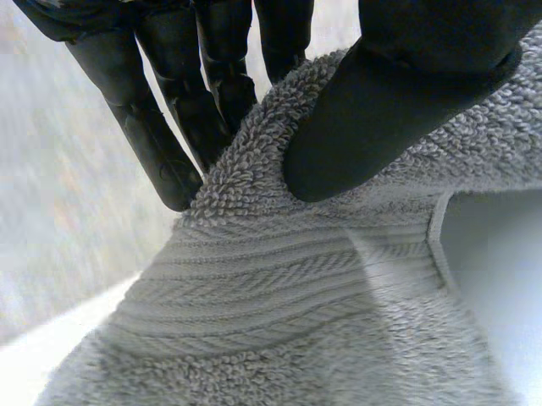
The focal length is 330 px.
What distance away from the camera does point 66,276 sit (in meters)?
0.526

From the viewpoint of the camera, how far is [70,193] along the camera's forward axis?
1.687 ft

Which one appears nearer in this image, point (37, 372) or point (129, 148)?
point (37, 372)

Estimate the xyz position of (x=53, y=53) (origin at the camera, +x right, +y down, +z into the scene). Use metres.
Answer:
(-0.318, -0.223, 0.481)

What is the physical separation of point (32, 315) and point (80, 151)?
26.6cm

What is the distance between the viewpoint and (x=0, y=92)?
18.12 inches

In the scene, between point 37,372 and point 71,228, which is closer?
point 37,372

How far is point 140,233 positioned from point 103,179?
0.347 feet

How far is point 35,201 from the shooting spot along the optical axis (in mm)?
495

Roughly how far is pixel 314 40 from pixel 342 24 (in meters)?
0.081

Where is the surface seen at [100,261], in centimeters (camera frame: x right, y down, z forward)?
(-28.3, 9.3, 54.5)

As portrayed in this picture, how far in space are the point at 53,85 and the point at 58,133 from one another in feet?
0.229

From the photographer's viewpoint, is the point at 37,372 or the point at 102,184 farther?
the point at 102,184

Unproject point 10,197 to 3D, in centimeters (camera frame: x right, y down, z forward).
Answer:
(-38.1, -1.2, 48.1)

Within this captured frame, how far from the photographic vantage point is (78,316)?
510 mm

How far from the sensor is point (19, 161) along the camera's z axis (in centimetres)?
48.0

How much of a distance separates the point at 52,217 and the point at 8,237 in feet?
0.200

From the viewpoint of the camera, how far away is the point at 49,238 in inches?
20.04

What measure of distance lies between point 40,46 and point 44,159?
0.162m

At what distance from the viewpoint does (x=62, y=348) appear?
0.441 m

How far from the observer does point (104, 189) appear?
535 mm
